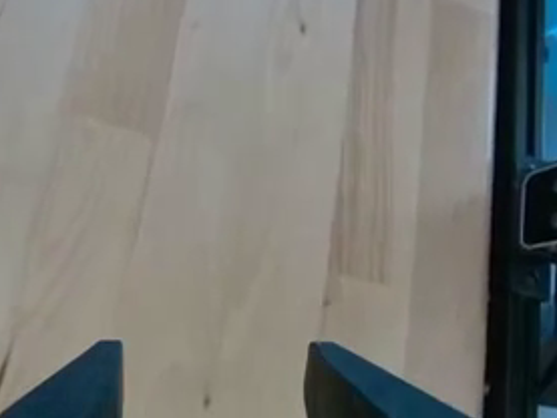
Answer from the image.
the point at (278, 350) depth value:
12 inches
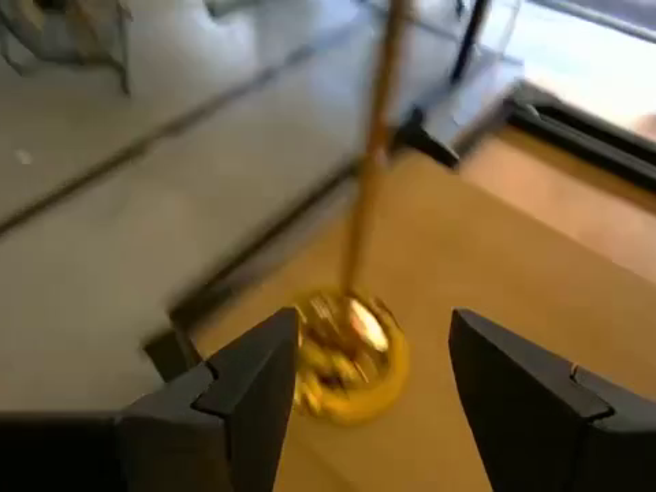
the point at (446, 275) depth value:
10 inches
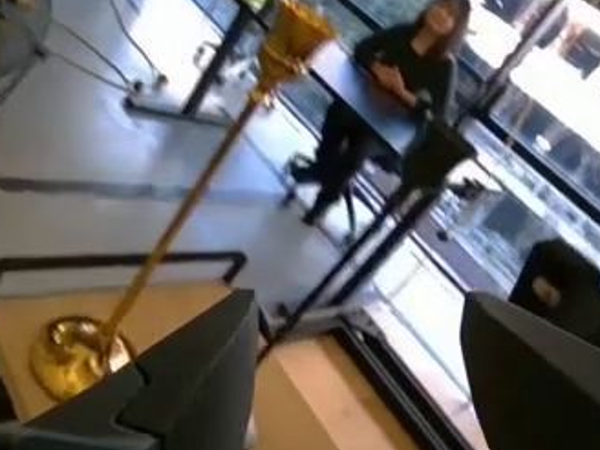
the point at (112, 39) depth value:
132 inches
